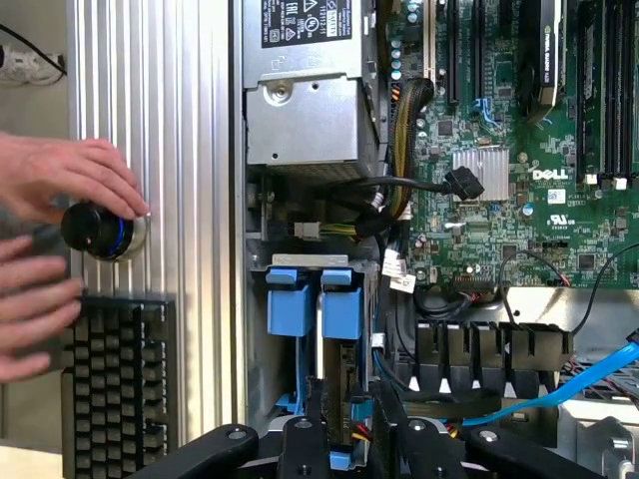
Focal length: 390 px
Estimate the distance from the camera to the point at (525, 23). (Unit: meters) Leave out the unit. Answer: 0.29
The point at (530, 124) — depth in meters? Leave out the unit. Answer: 0.33
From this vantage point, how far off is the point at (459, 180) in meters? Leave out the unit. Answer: 0.27
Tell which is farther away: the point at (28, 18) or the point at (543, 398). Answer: point at (28, 18)
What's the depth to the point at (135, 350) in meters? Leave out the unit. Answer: 0.39
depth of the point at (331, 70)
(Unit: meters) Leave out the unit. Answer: 0.21
